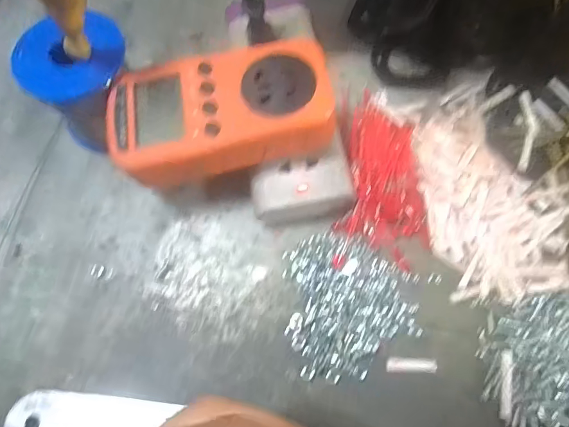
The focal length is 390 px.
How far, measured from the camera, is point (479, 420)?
211mm

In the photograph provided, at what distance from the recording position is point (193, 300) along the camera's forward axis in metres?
0.241

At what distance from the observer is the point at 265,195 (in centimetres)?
23.5

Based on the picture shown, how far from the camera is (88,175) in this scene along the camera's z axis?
27.1 cm

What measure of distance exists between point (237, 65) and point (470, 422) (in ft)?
0.774

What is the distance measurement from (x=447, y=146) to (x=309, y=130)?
105 millimetres

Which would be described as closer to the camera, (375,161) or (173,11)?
(375,161)

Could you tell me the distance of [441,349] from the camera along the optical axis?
0.740 feet

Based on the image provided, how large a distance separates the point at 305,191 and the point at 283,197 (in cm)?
1.4

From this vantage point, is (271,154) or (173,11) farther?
(173,11)

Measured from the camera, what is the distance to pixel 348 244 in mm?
243

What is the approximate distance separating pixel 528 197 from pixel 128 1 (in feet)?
1.124

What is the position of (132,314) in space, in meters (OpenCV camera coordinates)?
(-0.093, 0.062, 0.238)

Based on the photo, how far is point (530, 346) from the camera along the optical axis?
0.713ft

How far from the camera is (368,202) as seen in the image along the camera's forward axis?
0.808 feet

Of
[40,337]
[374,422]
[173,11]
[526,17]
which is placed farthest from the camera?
[173,11]

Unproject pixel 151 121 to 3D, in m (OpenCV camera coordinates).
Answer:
(-0.076, -0.052, 0.221)

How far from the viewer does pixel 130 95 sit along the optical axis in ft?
0.744

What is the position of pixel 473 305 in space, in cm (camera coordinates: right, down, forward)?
(11.3, 5.5, 23.2)

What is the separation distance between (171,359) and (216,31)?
25.0cm

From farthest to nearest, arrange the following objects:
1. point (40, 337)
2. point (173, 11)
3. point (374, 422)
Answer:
point (173, 11) > point (40, 337) > point (374, 422)

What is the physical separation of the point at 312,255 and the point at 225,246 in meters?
0.056

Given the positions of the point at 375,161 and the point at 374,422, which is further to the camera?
the point at 375,161
